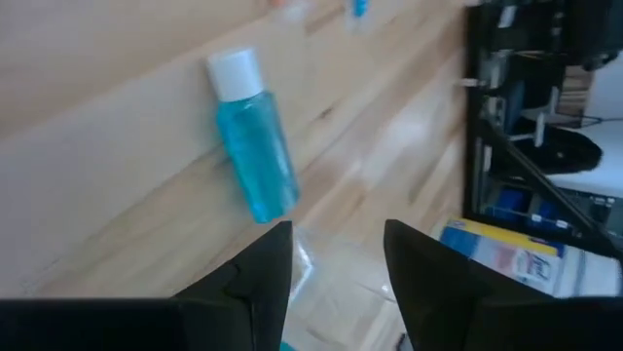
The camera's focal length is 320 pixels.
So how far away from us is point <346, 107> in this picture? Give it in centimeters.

About 24.1 cm.

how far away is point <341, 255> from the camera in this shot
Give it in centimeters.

28.4 cm, roughly.

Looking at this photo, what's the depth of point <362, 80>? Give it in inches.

Looks like 9.9 in.

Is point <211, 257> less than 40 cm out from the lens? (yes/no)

Yes.

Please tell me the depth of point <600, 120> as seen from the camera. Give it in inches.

Close to 167.3 in.

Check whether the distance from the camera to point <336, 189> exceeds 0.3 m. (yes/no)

No.

